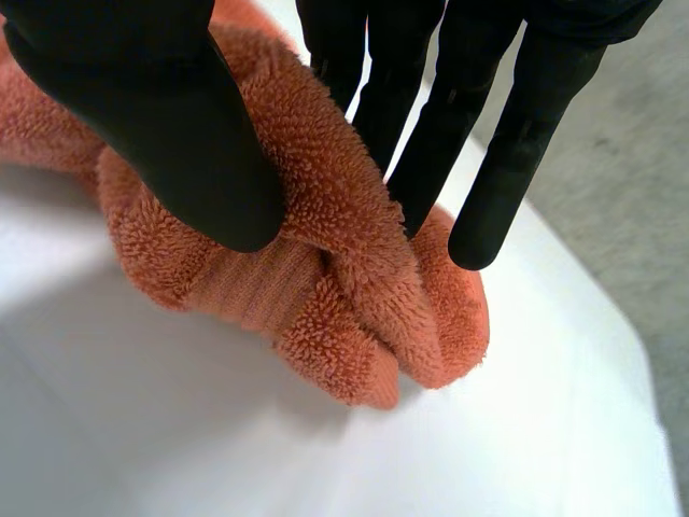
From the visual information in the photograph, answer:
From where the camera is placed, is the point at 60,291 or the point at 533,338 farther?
the point at 533,338

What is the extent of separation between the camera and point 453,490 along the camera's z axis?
7.66 inches

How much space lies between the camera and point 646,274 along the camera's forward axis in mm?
521

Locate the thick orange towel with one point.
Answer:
(333,238)

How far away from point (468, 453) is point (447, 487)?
0.028 m

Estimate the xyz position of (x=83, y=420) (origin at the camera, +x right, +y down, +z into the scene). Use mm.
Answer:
(-75, 48, 122)

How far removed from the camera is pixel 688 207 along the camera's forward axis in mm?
474

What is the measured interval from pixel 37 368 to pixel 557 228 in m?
0.572

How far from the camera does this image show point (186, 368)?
0.488ft

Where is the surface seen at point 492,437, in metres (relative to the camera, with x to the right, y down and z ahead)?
(0.084, 0.102, 0.234)

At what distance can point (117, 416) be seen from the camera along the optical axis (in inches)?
5.04

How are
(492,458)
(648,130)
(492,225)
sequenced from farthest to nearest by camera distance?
(648,130) > (492,458) > (492,225)

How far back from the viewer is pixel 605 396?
36.5 cm

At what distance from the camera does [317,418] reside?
171mm

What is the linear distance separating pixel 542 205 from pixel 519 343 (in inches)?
11.81

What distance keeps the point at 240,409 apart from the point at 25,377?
0.219 ft

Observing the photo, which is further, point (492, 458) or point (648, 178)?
point (648, 178)

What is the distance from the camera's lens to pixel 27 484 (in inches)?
4.24
